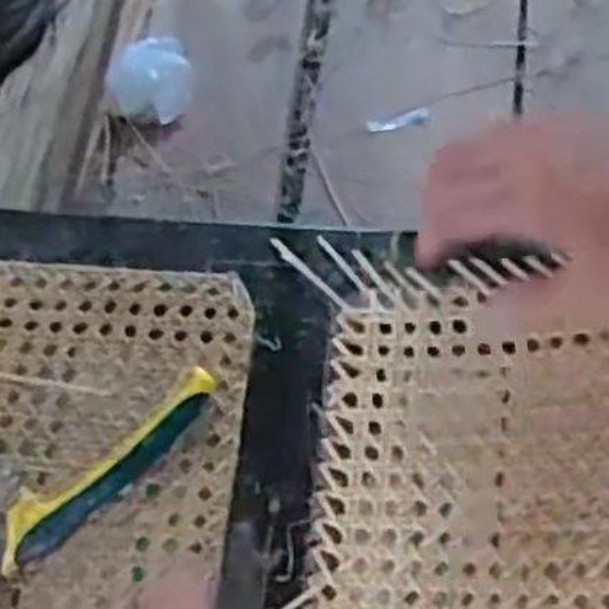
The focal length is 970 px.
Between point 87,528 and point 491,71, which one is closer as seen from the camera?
point 87,528

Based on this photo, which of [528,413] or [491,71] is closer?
[528,413]

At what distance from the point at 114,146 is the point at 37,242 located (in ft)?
3.00

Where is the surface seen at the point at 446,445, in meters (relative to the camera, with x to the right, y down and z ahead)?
(0.067, 0.065, 0.451)

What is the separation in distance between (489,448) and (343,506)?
7.4 centimetres

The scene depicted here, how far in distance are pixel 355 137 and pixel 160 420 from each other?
0.96 m

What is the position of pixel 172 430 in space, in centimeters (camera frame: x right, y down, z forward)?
(-6.1, 5.9, 47.1)

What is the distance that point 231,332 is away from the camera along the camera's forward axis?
0.50m

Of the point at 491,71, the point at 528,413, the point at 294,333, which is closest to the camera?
the point at 528,413

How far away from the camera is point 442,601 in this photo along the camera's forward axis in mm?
421

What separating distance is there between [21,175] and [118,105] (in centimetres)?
17.5

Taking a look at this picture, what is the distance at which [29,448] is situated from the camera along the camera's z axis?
0.49 metres

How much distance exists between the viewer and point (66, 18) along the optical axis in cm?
146.6

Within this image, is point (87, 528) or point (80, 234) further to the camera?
point (80, 234)

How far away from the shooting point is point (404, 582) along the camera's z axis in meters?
0.43

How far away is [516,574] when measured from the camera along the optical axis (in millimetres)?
410

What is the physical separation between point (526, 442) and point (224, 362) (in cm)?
15.6

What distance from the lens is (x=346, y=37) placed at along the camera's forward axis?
1458mm

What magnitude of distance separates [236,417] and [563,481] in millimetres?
162

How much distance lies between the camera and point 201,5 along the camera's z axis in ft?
5.23

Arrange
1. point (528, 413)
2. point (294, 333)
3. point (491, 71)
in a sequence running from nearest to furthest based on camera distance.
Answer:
1. point (528, 413)
2. point (294, 333)
3. point (491, 71)

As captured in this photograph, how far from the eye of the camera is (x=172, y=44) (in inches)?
56.06

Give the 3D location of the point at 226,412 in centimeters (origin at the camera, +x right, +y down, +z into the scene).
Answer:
(-3.8, 5.2, 48.6)
